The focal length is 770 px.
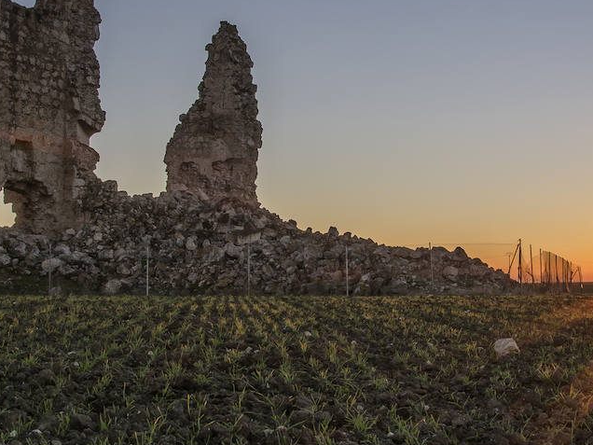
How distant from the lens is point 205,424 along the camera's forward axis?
19.4 ft

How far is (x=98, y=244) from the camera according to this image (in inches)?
997

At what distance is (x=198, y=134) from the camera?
109ft

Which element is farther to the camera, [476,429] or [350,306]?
[350,306]

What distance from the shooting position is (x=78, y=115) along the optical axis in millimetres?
26995

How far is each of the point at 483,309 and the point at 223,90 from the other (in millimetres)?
20749

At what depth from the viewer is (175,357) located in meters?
8.41

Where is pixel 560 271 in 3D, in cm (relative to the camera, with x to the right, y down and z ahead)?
(1062, 195, 3027)

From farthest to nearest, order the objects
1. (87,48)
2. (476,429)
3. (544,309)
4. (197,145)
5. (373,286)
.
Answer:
1. (197,145)
2. (87,48)
3. (373,286)
4. (544,309)
5. (476,429)

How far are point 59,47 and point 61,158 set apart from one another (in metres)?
3.75

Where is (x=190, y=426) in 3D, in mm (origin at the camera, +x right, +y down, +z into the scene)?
(-770, 1509, 5861)

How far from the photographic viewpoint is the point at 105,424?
19.1 feet

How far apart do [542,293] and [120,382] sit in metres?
21.4

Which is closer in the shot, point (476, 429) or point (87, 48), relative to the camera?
point (476, 429)

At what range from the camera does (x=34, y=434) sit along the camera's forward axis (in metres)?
5.60

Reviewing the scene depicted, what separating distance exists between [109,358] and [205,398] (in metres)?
2.07

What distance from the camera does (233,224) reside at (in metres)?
27.2

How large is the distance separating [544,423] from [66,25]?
24.5 meters

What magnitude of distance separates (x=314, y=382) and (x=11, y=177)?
66.7ft

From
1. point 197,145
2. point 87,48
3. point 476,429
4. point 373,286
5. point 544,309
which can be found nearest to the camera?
point 476,429

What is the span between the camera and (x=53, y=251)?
23.9m

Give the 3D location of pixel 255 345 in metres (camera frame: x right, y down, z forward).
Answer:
(-0.47, 1.48, 9.43)
